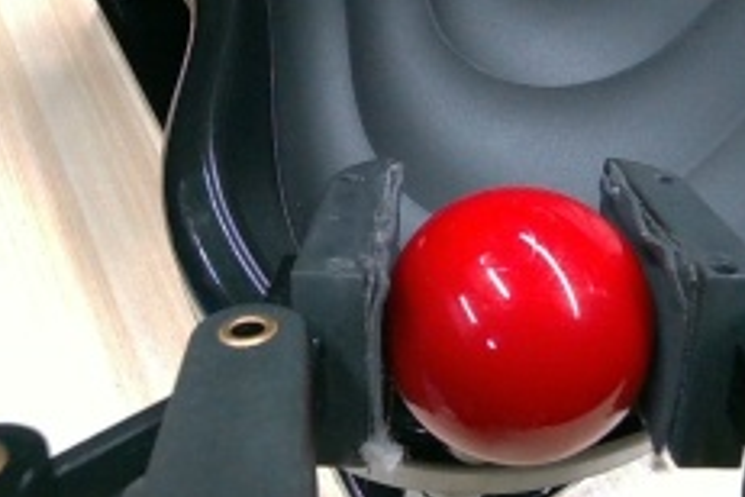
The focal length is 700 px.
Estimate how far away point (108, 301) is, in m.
0.225
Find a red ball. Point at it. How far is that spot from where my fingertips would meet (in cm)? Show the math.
Where the fingertips would meet: pixel (493, 217), depth ≈ 11.2 cm
Red ball: pixel (520, 301), depth ≈ 7.8 cm
Forward = object depth - fingertip depth = 7.8 - 11.2 = -3.4 cm
Right of the fingertips ≈ 0.0 cm
Down from the fingertips ≈ 0.7 cm
Straight-line distance = √(forward² + right² + down²) = √((-3.4)² + 0.0² + 0.7²) = 3.5 cm
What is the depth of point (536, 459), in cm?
7.9
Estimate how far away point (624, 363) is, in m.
0.079
